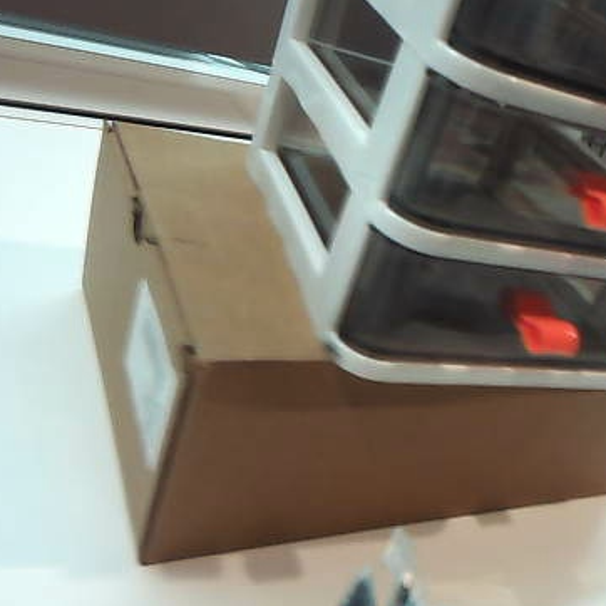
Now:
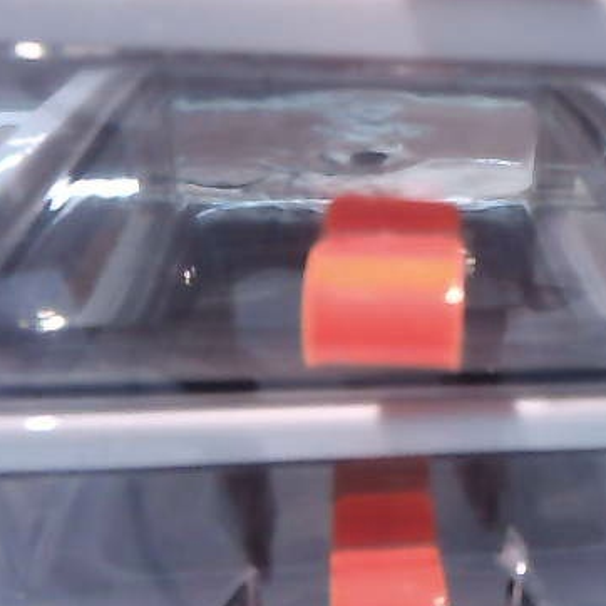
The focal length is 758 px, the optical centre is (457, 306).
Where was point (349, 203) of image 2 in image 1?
[588, 178]
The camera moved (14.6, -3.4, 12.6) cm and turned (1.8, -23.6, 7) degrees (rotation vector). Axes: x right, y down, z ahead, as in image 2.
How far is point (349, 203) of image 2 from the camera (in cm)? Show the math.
Match in image 1: (588, 178)
Lens distortion: small
Corrected for the turn = (588, 178) rotated by (-1.8, 23.6, -7) degrees = (934, 144)
Disparity in x = 934 − 349 = 585 px
Pixels from centre = 934 − 457 = 477 px
Depth = (focal length × move right − pixels from centre × move ahead) ÷ disparity = (758 × 14.6 − 477 × 12.6) ÷ 585 = (11066.8 − 6010.2) ÷ 585 = 5056.6 ÷ 585 = 8.6 cm
